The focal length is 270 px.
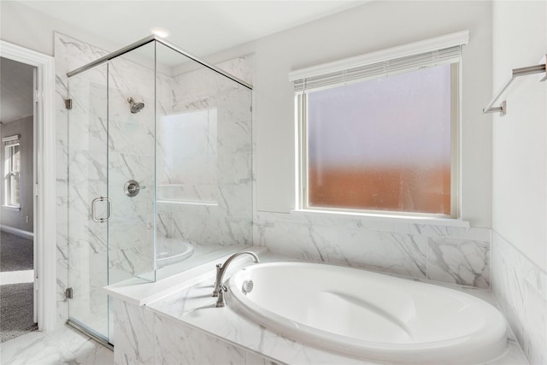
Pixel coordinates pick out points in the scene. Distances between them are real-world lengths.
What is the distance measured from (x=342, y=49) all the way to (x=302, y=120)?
0.63 meters

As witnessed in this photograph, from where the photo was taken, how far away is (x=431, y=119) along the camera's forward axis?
189 cm

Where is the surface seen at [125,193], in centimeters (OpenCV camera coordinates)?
(-113, 8, 205)

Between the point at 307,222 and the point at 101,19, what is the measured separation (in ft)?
7.70

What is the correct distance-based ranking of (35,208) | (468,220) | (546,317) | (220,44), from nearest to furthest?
1. (546,317)
2. (468,220)
3. (35,208)
4. (220,44)

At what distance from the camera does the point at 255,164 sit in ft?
8.36

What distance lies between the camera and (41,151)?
81.1 inches

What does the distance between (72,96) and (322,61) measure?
207 cm

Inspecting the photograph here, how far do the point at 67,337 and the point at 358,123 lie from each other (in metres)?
2.76

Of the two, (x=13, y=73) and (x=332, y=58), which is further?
(x=13, y=73)

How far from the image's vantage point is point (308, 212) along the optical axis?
7.41ft

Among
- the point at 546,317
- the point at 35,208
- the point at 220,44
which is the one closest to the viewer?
the point at 546,317

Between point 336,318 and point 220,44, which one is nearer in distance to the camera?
point 336,318

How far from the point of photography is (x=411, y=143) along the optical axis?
1958 mm

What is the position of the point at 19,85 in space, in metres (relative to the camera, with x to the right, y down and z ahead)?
(-3.20, -1.23, 3.40)

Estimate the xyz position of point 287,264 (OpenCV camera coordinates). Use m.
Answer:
(0.11, 0.62, 2.05)

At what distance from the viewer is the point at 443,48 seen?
5.75ft

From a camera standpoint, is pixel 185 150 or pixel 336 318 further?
pixel 185 150

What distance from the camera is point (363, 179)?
2139 mm

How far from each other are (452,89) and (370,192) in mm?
885

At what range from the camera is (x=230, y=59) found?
2672 millimetres

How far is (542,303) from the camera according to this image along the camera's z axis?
3.02 feet

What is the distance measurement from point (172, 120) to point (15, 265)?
3.61 metres
